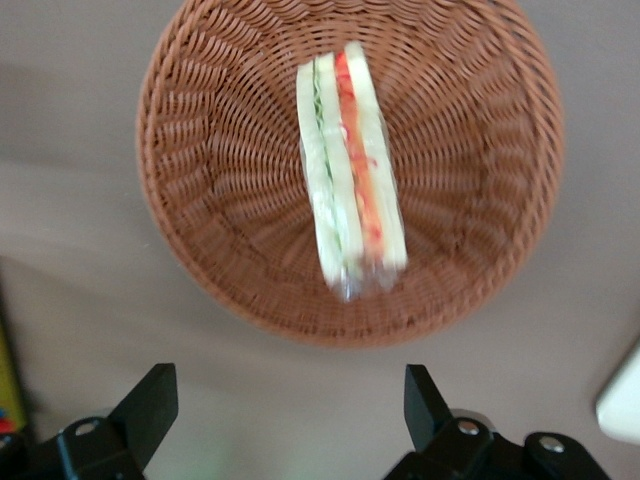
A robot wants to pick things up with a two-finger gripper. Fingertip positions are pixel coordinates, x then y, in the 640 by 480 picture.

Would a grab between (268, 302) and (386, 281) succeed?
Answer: No

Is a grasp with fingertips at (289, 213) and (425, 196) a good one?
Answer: Yes

